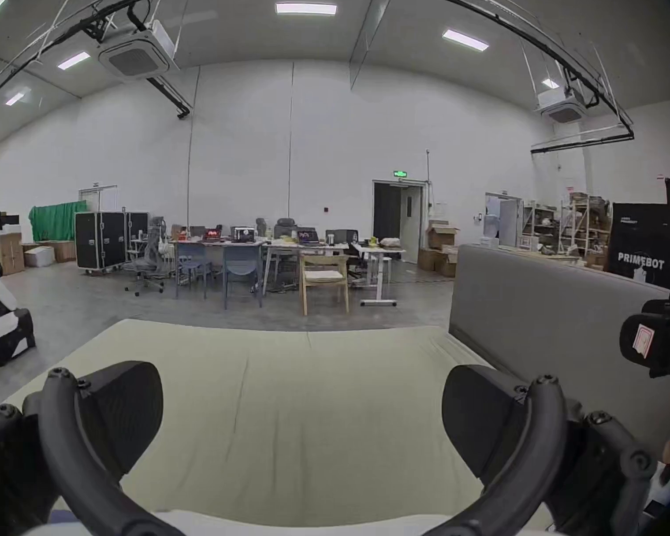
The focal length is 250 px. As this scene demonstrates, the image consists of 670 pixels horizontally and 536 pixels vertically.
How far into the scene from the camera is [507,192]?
688.6 centimetres

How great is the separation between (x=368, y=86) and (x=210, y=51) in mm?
4320

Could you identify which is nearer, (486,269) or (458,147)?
(486,269)

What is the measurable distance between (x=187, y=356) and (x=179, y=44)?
695.8 centimetres

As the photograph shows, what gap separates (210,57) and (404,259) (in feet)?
26.180

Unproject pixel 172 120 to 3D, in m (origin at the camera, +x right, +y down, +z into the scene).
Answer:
(-4.221, -3.838, 4.846)

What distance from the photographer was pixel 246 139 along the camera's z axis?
5.320m

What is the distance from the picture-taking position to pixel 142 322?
1.206 m

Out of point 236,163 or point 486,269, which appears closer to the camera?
point 486,269

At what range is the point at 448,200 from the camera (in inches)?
255.96

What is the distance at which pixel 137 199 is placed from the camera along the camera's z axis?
5.077 m

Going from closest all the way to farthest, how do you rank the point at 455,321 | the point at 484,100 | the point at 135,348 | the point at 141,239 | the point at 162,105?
the point at 135,348 < the point at 455,321 < the point at 141,239 < the point at 162,105 < the point at 484,100

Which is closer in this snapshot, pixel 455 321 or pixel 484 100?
pixel 455 321

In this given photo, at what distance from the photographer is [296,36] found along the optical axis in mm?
4129

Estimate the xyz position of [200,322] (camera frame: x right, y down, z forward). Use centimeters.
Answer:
(-142.7, 61.6, 240.3)

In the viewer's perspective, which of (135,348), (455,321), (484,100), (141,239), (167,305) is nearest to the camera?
(135,348)

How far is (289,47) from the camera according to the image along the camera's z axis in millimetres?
4542

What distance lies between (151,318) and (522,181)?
1049.1 centimetres

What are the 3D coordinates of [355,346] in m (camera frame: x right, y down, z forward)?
(0.106, 0.397, 1.232)

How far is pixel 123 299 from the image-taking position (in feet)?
8.717

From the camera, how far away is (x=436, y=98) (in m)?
5.857

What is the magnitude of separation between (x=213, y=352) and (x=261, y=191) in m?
5.246

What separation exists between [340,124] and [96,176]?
7.232m
